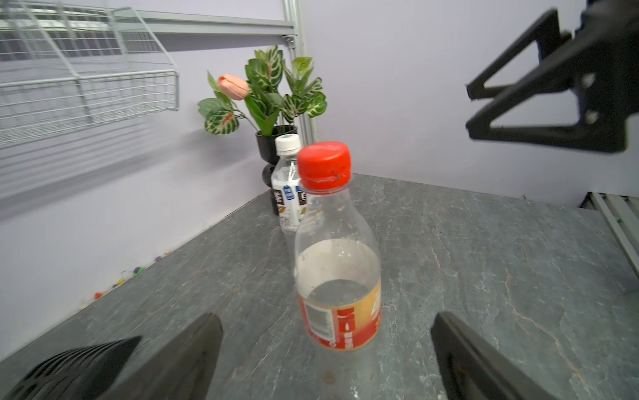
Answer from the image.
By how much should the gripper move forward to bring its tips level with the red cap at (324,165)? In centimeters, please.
Roughly 4.6 cm.
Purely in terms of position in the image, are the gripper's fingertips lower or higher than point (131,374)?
Higher.
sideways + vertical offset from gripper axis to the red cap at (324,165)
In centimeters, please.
0.1 cm right, then 5.0 cm up.
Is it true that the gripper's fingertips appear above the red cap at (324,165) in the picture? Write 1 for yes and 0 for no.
0.
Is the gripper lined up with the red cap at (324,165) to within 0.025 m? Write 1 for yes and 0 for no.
0
